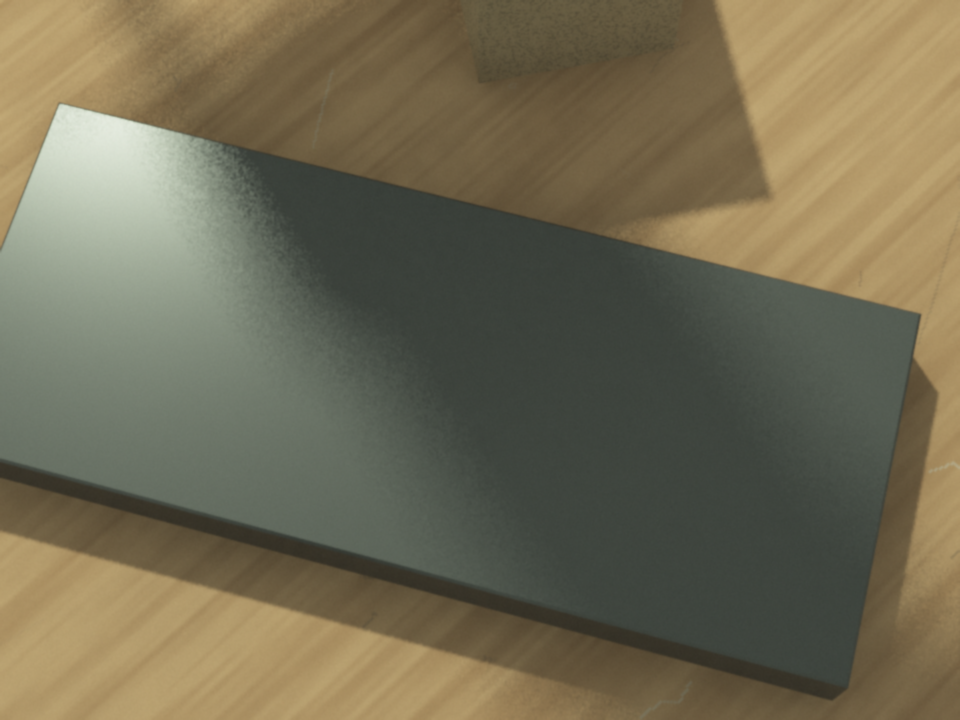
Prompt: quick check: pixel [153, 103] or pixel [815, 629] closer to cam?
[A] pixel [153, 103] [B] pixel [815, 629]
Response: [B] pixel [815, 629]

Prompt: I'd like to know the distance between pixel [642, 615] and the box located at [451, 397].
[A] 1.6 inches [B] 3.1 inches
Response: [B] 3.1 inches

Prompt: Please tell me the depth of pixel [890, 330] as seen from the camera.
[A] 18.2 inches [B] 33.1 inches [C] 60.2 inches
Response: [A] 18.2 inches

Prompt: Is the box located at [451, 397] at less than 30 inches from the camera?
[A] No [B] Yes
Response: [B] Yes

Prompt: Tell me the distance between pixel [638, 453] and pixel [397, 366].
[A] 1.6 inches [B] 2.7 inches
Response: [B] 2.7 inches

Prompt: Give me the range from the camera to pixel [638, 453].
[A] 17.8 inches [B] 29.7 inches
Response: [A] 17.8 inches

